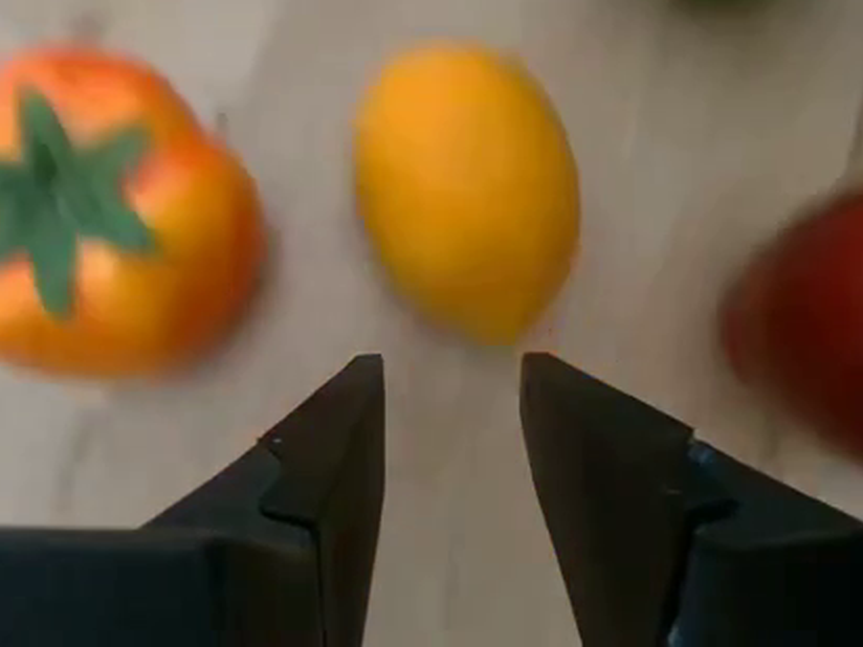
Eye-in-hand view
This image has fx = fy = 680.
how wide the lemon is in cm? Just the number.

5

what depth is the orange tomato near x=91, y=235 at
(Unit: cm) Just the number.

14

